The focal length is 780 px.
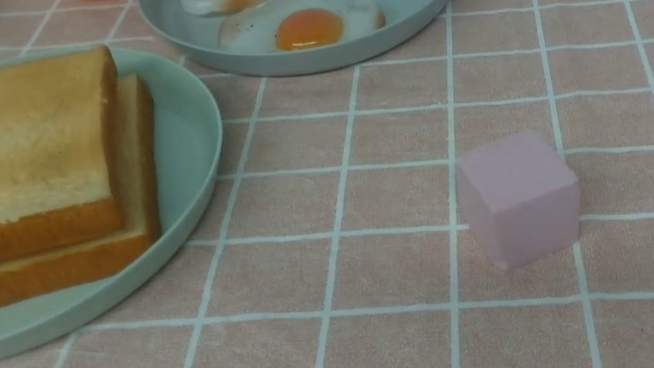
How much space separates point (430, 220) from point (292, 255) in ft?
0.188

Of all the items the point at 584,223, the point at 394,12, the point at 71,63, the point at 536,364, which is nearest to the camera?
the point at 536,364

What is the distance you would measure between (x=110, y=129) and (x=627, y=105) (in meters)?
0.225

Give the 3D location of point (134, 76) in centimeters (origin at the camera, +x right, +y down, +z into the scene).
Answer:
(-9.2, -5.2, 39.4)

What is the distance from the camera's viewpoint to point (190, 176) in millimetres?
354

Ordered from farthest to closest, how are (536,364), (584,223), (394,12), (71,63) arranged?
(394,12)
(71,63)
(584,223)
(536,364)

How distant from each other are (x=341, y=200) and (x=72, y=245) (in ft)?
0.345

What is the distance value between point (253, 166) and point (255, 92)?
2.28 inches

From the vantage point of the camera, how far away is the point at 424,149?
34.8 cm

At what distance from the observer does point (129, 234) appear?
0.312 m

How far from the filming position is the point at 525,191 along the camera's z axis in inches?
10.60

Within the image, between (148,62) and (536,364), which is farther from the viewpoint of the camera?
(148,62)

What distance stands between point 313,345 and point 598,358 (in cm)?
10.0

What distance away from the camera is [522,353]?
26.2 cm

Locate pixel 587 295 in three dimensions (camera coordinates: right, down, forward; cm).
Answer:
(9.4, 4.1, 27.4)

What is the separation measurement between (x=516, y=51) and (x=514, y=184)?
0.456 feet

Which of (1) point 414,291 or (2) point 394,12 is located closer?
(1) point 414,291

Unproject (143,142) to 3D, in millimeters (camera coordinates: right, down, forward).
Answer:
(-81, -19, 364)

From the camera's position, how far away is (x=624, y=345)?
25.6cm

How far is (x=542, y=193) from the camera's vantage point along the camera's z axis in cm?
26.7

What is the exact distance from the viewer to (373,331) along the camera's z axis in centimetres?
28.2

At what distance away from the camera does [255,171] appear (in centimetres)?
35.9

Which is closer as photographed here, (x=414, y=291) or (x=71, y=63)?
(x=414, y=291)
